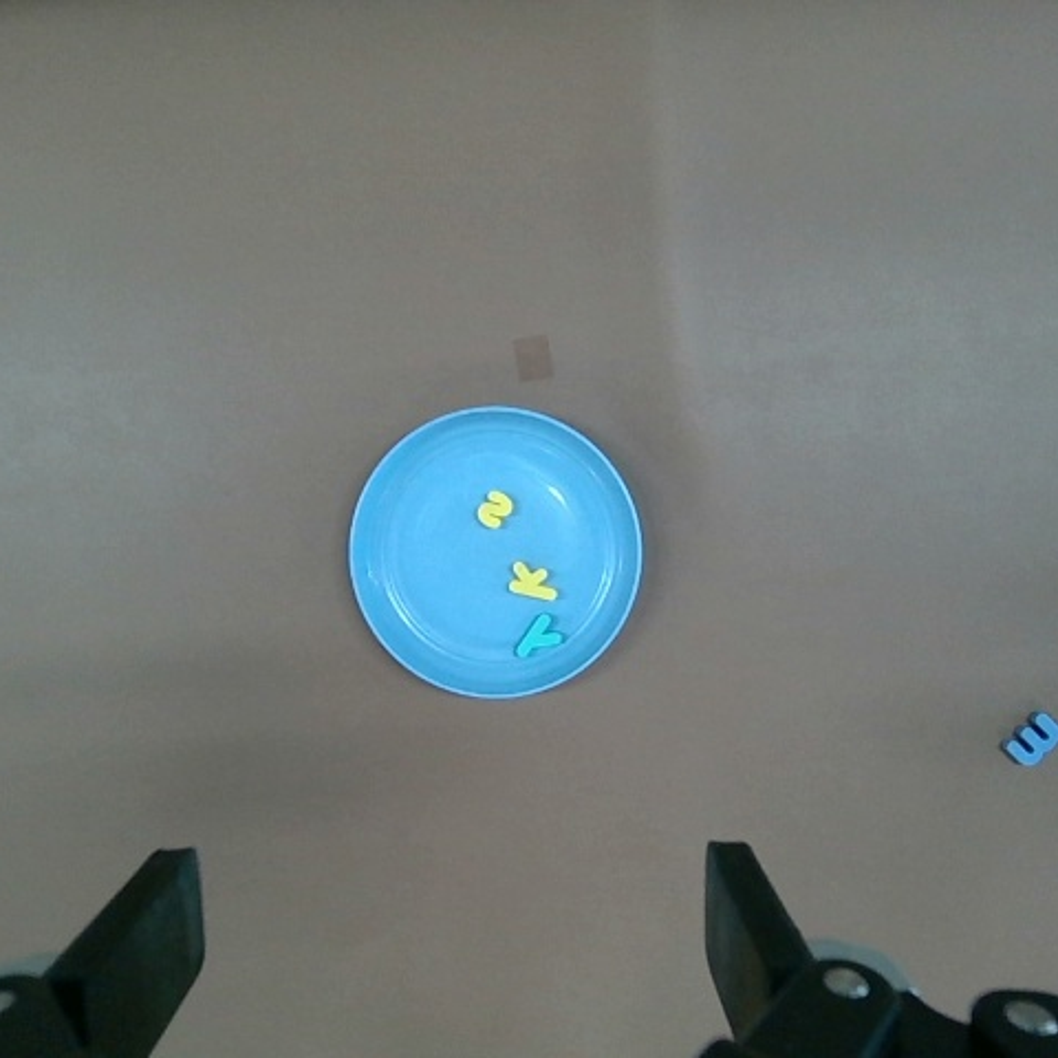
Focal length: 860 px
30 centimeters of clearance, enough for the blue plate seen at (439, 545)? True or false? True
